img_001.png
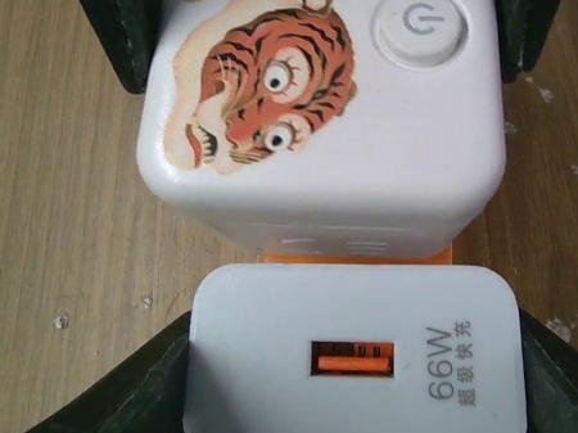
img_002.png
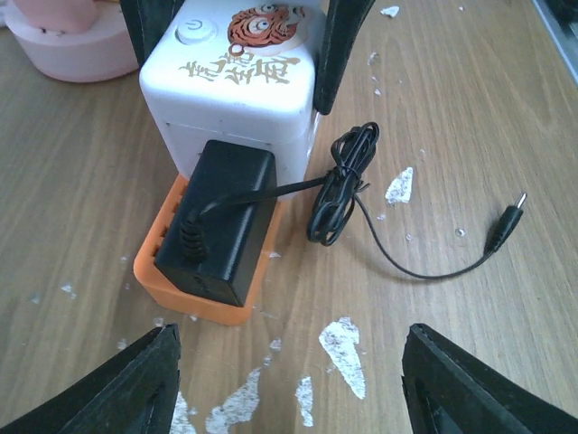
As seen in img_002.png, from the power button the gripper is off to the right.
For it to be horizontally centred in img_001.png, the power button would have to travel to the left.
